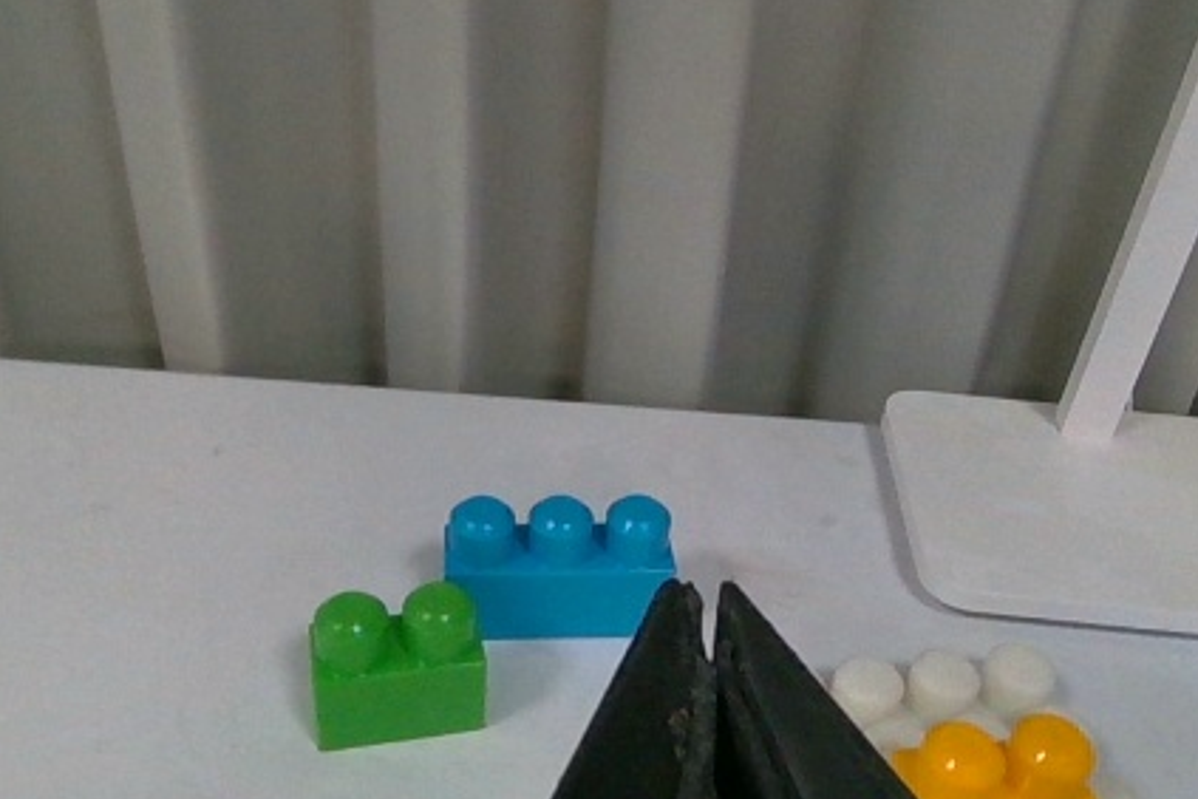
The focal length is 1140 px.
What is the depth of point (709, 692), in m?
0.082
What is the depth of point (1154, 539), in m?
0.556
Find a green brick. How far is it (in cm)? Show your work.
Pixel: (400, 675)
Edge pixels: (313, 674), (481, 654)
Apparent span = sqrt((481 - 313)^2 + (674 - 654)^2) = 169 px
Real span: about 6.2 cm
Depth = focal length * real span / apparent span = 1140 * 6.2 / 169 = 41.8 cm
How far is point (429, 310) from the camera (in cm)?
67.3
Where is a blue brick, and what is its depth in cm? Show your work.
Pixel: (559, 573)
Edge pixels: (446, 568), (675, 568)
Apparent span = 675 - 446 = 229 px
Real span: about 9.6 cm
Depth = focal length * real span / apparent span = 1140 * 9.6 / 229 = 47.8 cm
